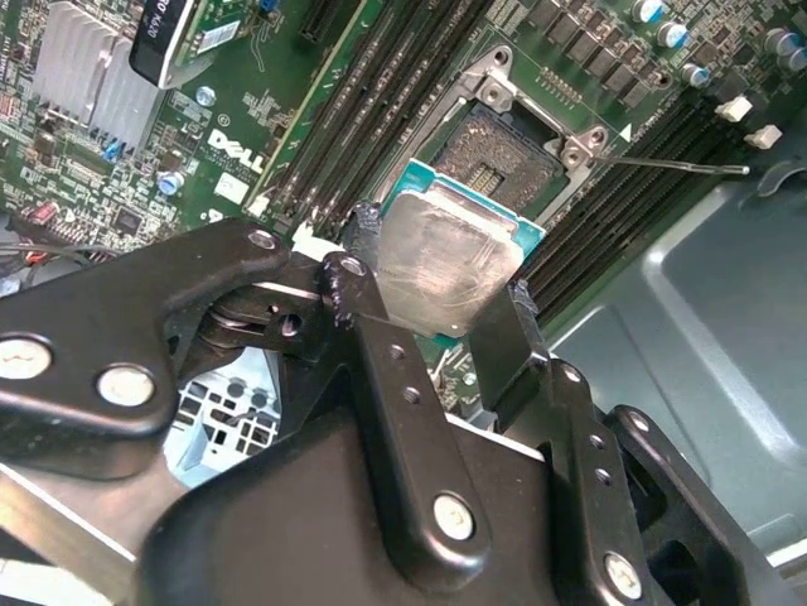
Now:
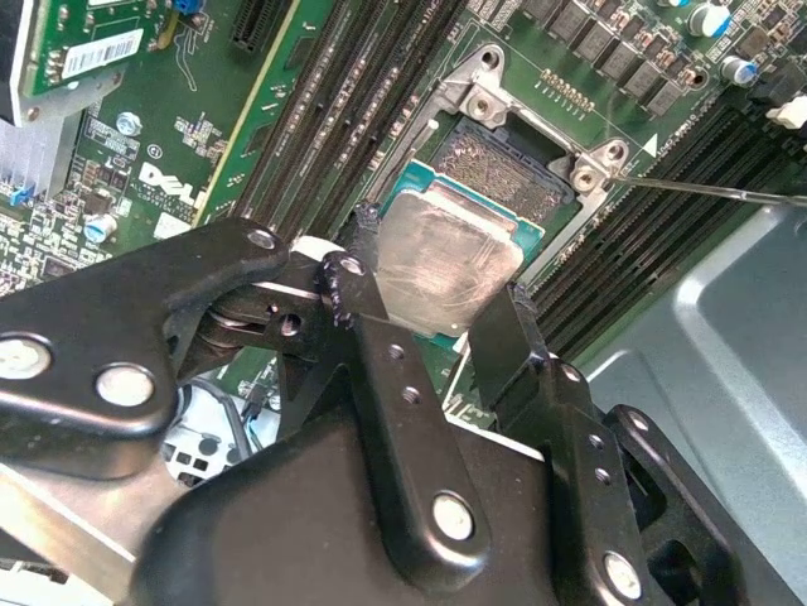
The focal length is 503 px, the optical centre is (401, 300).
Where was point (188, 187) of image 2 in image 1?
[248, 151]
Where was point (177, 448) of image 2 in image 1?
[208, 389]
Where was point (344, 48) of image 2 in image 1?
[387, 43]
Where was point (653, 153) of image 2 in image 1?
[628, 139]
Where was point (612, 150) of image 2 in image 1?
[595, 135]
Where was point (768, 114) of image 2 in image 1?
[716, 109]
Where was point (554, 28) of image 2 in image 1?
[552, 35]
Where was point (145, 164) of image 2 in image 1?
[214, 131]
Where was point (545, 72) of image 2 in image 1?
[544, 69]
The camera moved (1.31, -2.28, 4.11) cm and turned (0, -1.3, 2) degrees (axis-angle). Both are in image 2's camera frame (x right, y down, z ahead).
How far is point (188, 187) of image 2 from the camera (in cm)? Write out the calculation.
Same point in image 1: (248, 151)
Lens distortion: small
With the camera's turn undone = (248, 151) rotated by (0, 1.3, -2) degrees = (255, 157)
Parallax in x = 255 − 188 = 67 px
Pixels from centre = 255 − 401 = -146 px
Depth = (focal length × move right − pixels from centre × move ahead) ÷ parallax = (503 × 1.31 − (-146) × 4.11) ÷ 67 = (658.93 − (-600.06)) ÷ 67 = 1258.99 ÷ 67 = 18.8 cm
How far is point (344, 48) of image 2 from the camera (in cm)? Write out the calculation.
Same point in image 1: (387, 43)
Lens distortion: small
With the camera's turn undone = (387, 43) rotated by (0, 1.3, -2) degrees = (389, 44)
Parallax in x = 389 − 344 = 45 px
Pixels from centre = 389 − 401 = -12 px
Depth = (focal length × move right − pixels from centre × move ahead) ÷ parallax = (503 × 1.31 − (-12) × 4.11) ÷ 45 = (658.93 − (-49.32)) ÷ 45 = 708.25 ÷ 45 = 15.7 cm
